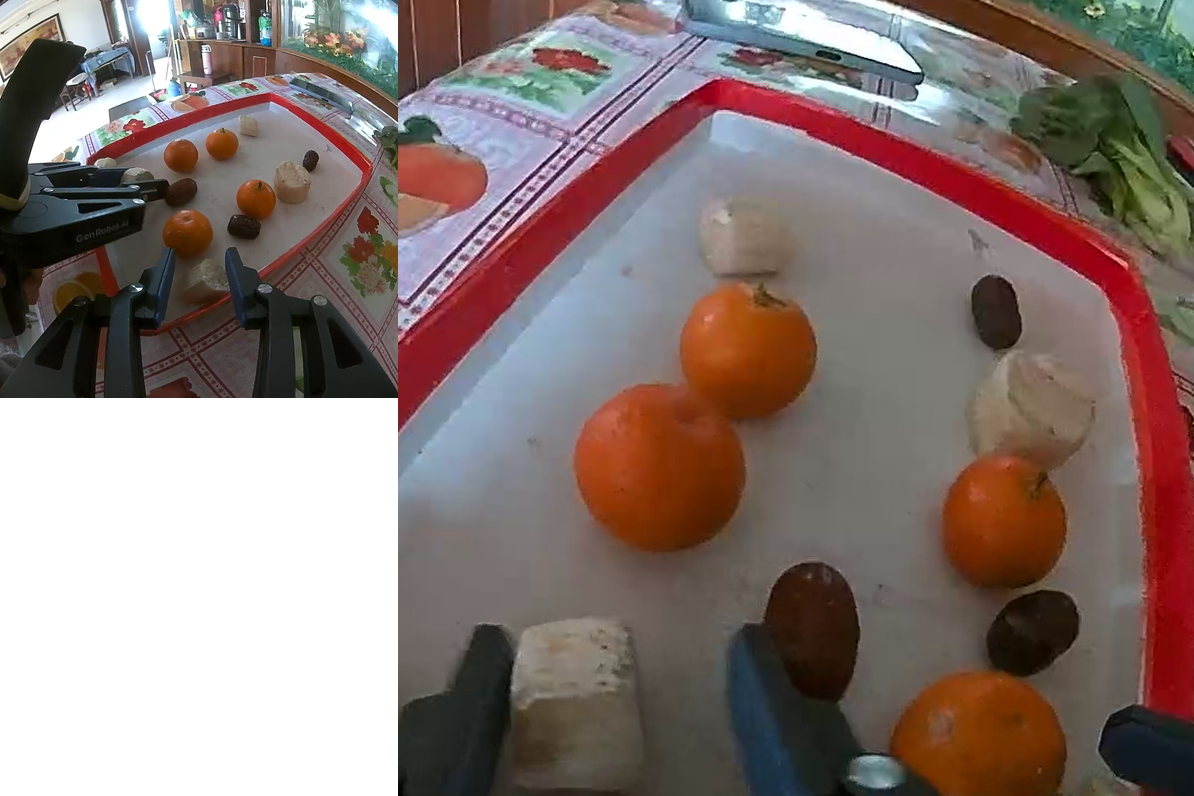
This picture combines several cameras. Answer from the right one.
Okay, how far behind the pale cut cane-like chunk @ x=578, y=704 does point x=513, y=207 sit? Report lengths in cm.
11.9

How much more distant than the dark brown wrinkled date @ x=812, y=632 is point x=1092, y=90? Report lengths in cm.
32.2

What depth does the camera see point x=869, y=607 at? Report lengths in cm.
15.0

Who's closer to the camera, point x=605, y=294 or point x=739, y=373?
point x=739, y=373

